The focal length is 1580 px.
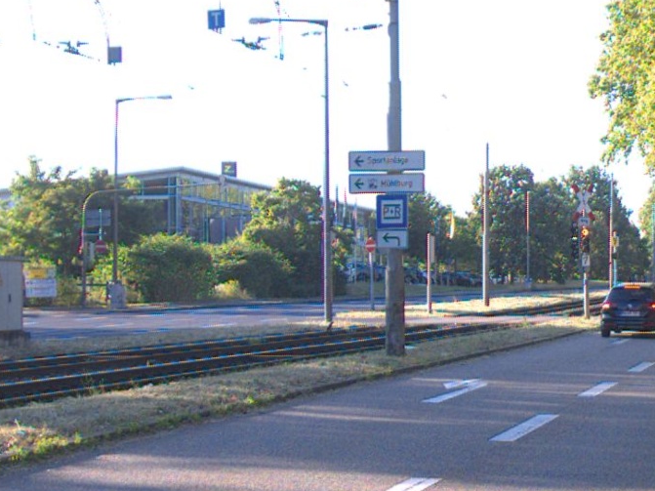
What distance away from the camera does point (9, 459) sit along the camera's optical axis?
13.0 metres

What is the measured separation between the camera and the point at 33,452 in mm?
13341

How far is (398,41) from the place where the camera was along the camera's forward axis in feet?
94.0

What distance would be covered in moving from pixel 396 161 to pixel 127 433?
1397cm

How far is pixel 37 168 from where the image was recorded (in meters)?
83.1

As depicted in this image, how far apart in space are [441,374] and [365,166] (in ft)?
17.0

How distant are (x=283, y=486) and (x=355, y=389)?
9.86 metres

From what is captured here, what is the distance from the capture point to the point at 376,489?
37.2 ft

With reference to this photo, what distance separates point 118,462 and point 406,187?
1576 centimetres

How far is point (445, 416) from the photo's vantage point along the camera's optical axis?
688 inches

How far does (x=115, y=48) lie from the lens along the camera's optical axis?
106ft

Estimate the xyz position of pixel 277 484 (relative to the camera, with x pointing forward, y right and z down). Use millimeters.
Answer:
(11638, -354, 1658)

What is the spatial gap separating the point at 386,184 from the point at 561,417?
11.6 meters

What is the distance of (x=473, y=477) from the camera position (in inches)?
475

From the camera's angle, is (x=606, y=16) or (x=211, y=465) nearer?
(x=211, y=465)

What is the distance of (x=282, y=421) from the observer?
16.9 meters

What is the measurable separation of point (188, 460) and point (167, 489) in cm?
182

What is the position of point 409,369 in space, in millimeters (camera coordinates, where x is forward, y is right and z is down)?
(25458, 1317, 1901)

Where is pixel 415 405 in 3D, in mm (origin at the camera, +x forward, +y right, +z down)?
(18962, 1045, 1830)
